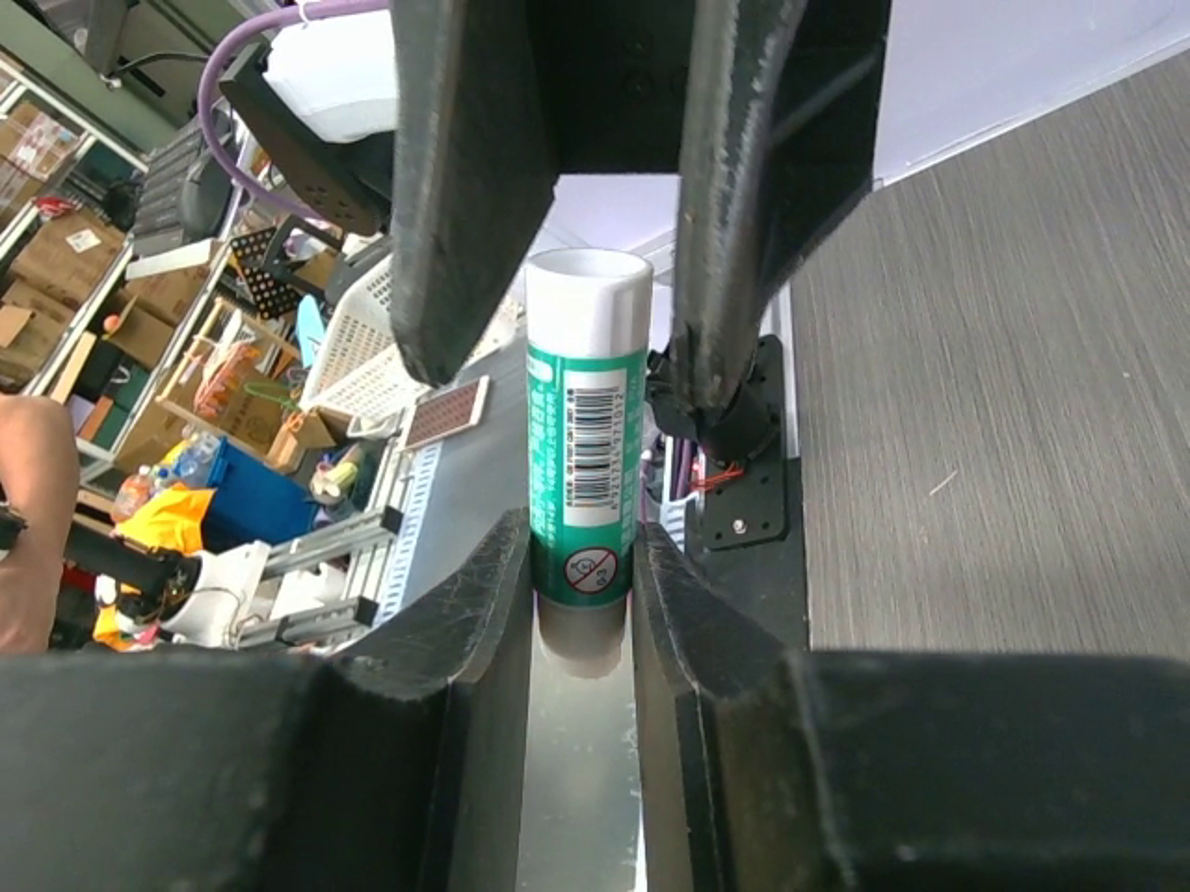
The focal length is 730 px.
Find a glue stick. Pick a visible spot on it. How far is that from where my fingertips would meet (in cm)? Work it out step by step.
Where the fingertips would meet: at (584, 533), depth ≈ 14.9 cm
Glue stick: at (588, 296), depth ≈ 10.3 cm
Ahead = object depth - fingertip depth = 10.3 - 14.9 = -4.6 cm
Right of the fingertips ≈ 0.1 cm
Down from the fingertips ≈ -3.9 cm
Distance = sqrt(ahead^2 + right^2 + down^2) = sqrt((-4.6)^2 + 0.1^2 + (-3.9)^2) = 6.0 cm
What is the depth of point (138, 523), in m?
2.141
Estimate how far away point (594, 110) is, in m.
0.153
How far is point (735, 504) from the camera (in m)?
0.577
